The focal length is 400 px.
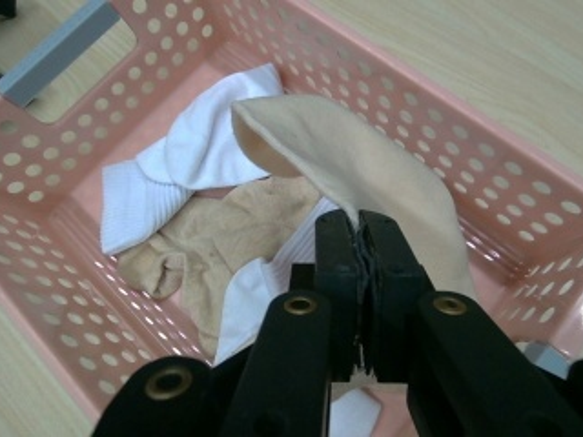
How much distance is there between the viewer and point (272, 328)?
2.57 inches

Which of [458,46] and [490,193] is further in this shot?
[458,46]

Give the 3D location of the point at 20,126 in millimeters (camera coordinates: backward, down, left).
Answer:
(-240, -54, 157)

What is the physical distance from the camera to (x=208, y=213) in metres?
0.263

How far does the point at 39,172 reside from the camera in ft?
0.872

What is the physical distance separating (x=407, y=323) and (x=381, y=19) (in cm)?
28.3

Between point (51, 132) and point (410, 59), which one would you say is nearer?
point (51, 132)

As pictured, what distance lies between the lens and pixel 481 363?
55mm

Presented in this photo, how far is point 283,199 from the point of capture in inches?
9.74

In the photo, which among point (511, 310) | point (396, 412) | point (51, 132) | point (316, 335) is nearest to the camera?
point (316, 335)

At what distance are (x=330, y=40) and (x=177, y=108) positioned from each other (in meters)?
0.141

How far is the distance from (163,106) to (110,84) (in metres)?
0.045

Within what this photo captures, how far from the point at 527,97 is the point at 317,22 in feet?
0.516

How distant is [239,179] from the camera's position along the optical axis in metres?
0.261

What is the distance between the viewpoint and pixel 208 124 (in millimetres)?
263

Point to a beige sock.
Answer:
(361, 172)

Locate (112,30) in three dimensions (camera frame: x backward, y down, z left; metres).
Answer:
(-0.339, -0.157, 0.149)

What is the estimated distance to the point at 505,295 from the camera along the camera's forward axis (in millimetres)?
220
